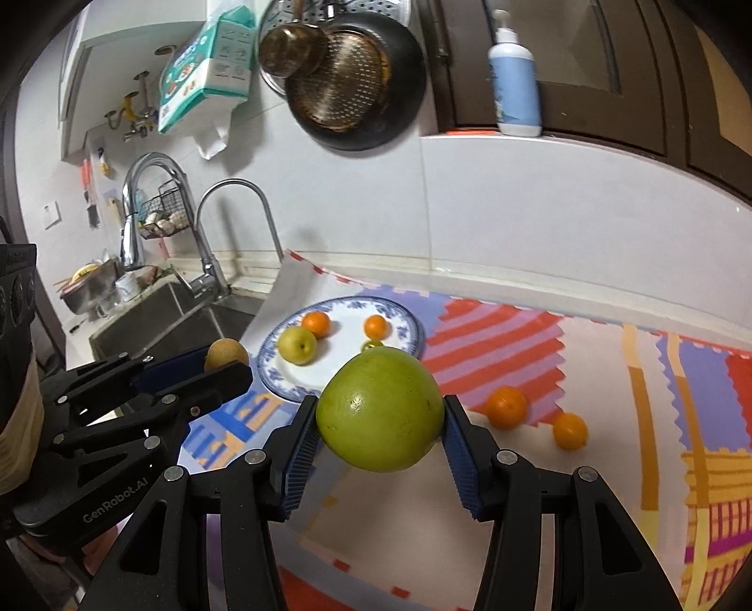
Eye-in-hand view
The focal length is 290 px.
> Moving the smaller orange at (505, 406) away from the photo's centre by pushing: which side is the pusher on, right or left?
left
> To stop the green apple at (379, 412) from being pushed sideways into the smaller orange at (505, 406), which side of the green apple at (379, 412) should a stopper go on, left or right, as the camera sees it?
right
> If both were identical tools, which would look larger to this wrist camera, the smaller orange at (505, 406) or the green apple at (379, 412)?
the green apple
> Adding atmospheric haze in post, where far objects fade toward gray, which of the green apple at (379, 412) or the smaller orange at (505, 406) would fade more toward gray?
the smaller orange
